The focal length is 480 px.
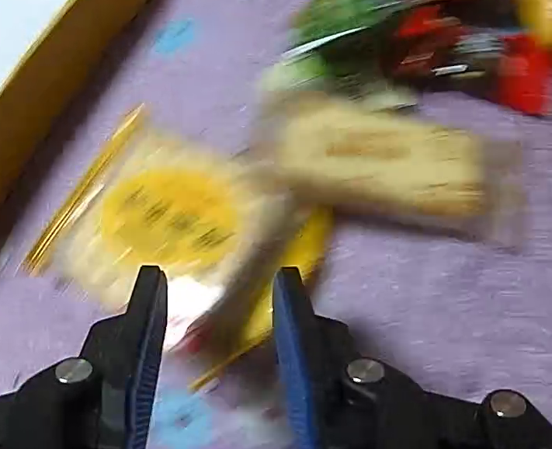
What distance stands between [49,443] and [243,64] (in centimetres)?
17.1

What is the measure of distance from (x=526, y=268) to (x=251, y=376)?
0.288 ft

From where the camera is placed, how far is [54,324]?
16.3cm

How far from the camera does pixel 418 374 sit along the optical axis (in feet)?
0.414

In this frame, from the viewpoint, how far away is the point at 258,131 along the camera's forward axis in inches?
7.01

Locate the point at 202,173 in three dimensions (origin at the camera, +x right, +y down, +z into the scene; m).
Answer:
(-0.023, -0.016, 0.150)

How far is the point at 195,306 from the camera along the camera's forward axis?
0.131 meters

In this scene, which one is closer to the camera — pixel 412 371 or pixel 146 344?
pixel 146 344

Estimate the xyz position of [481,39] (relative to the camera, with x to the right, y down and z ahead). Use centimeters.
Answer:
(7.5, -6.2, 14.9)

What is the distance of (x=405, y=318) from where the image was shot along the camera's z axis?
13.5 cm

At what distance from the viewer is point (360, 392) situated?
3.07 inches

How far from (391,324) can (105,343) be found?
0.082m

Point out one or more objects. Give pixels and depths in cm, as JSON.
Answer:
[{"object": "cracker pack", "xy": [178, 230], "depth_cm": 14.2}]

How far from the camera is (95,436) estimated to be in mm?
69

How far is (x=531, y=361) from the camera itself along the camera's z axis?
0.386ft

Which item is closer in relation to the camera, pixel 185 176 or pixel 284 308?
pixel 284 308

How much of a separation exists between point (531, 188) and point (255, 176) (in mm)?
90

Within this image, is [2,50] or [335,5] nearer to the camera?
[335,5]
